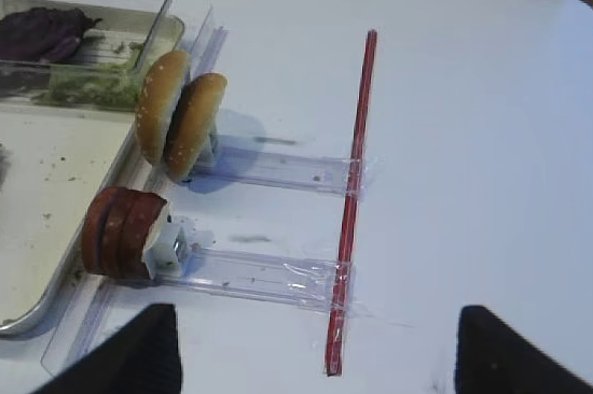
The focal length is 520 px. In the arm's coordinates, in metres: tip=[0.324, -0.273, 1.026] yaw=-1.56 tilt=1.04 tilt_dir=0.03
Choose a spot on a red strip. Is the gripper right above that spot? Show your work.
Red strip: at (335, 327)
Spot straight below the gripper: below the picture
Error right in the picture ≈ 0.007 m
Error up in the picture ≈ 0.108 m
Picture right, in the arm's axes = (cos(yaw), sin(yaw)) = (cos(-1.56), sin(-1.56)) = (0.011, -1.000)
Picture up, in the arm's axes = (-sin(yaw), cos(yaw)) = (1.000, 0.011)
Move = error right × picture right + error up × picture up = 0.007 × (0.011, -1.000) + 0.108 × (1.000, 0.011) = (0.108, -0.006) m
Target = tip + move = (0.324, -0.273) + (0.108, -0.006) = (0.432, -0.279) m
Length of the move = √(0.108² + (-0.006)²) = 0.108 m
Lined up (within 0.02 m)? 0.108 ≥ 0.02, so no
